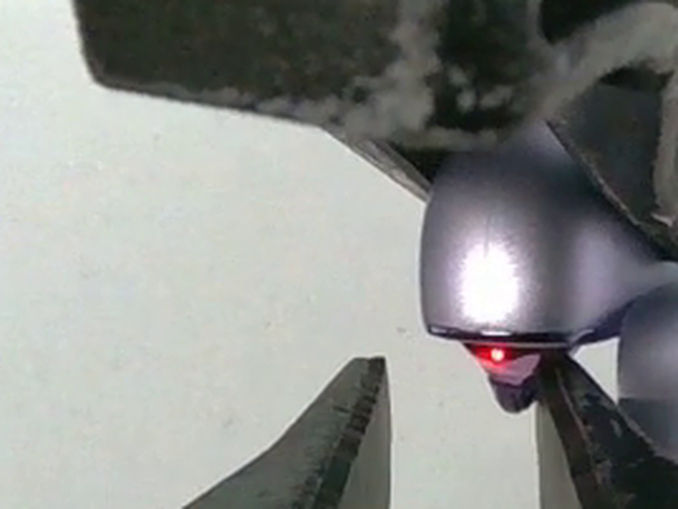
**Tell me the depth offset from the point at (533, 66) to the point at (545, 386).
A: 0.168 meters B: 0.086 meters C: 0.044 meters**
B

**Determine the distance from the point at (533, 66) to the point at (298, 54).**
0.010 meters

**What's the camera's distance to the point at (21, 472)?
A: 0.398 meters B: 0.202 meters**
A

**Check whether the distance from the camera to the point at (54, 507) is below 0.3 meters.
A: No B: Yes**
A

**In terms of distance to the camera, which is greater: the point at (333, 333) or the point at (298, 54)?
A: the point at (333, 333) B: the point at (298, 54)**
A

